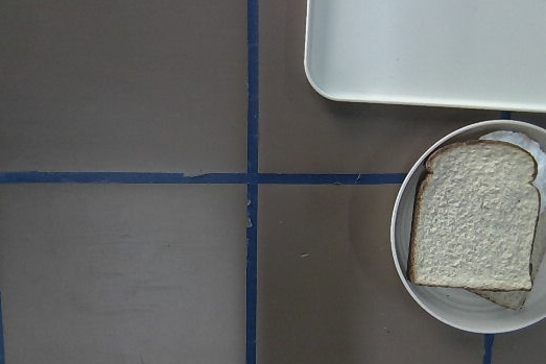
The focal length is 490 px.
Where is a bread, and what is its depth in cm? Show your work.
Location: (476, 197)
Edges: (469, 288), (482, 141)
Apparent span = sqrt((482 - 469)^2 + (288 - 141)^2) = 148 px
Real span: about 14.0 cm
Distance from the camera = focal length * real span / apparent span = 490 * 14.0 / 148 = 46.4 cm
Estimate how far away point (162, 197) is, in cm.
46.7
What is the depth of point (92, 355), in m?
0.497
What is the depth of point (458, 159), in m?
0.440
